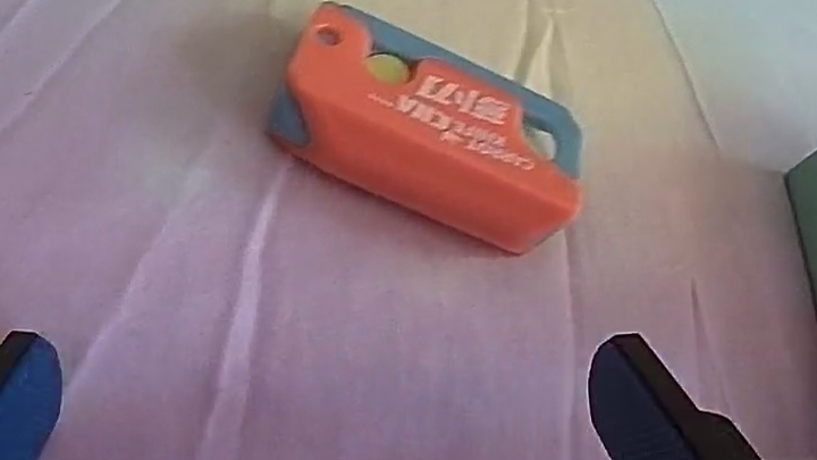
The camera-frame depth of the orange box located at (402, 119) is 14.1 cm.
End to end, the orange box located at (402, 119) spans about 6.8 cm.
